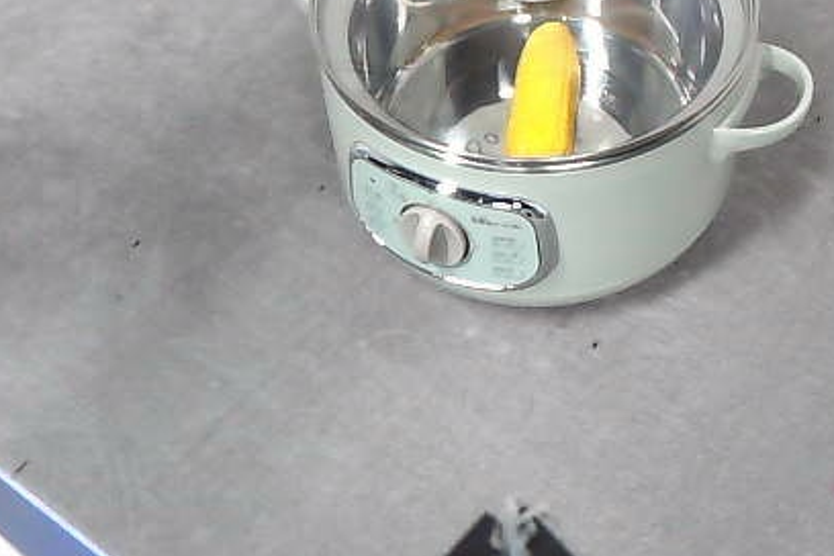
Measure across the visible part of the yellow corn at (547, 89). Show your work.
Real size ~ 4.0 cm
Edge pixels: (515, 86), (580, 94)
Apparent size = sqrt((580 - 515)**2 + (94 - 86)**2) = 65 px
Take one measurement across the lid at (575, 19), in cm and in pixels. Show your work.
Real size ~ 23.7 cm
Edge pixels: (313, 19), (755, 19)
Apparent size = 755 - 313 = 442 px
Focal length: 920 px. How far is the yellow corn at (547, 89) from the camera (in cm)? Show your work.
Depth = focal length * real size / apparent size = 920 * 4.0 / 65 = 56.6 cm
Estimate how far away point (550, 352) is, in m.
0.541
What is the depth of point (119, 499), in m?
0.498
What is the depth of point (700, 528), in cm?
48.5
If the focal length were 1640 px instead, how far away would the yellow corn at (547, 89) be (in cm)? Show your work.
Depth = focal length * real size / apparent size = 1640 * 4.0 / 65 = 100.9 cm
